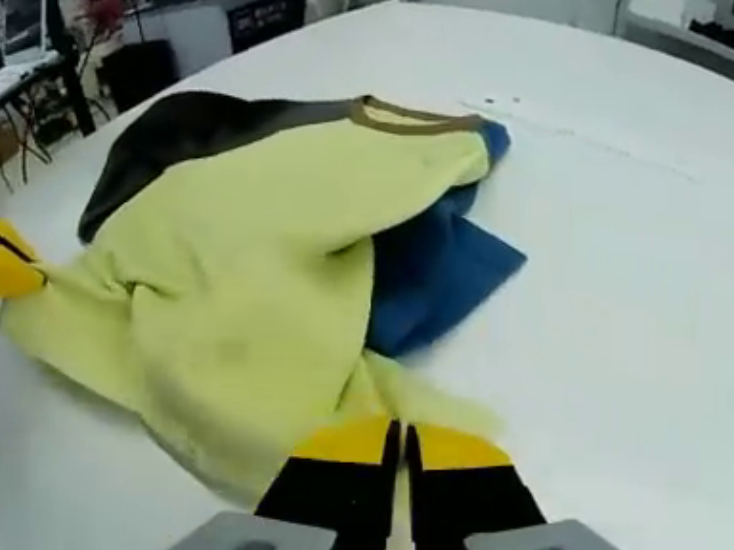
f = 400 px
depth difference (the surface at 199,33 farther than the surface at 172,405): 1.62 metres
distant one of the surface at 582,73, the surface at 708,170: The surface at 582,73
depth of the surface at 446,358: 0.20 metres
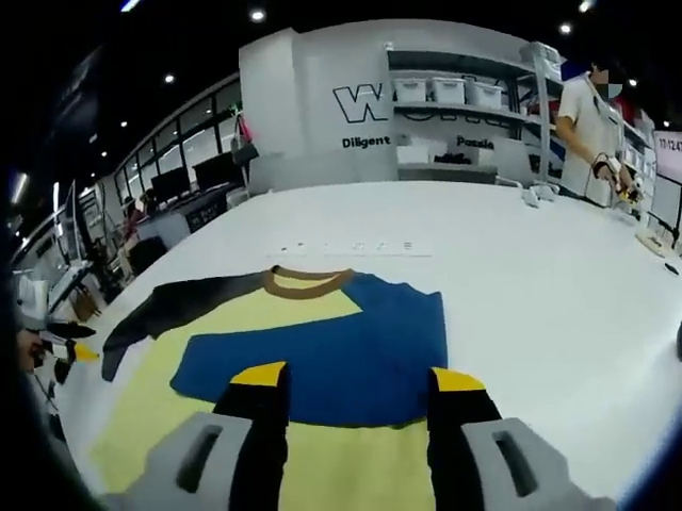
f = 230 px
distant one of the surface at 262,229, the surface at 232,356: The surface at 262,229
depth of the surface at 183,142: 2.78 metres
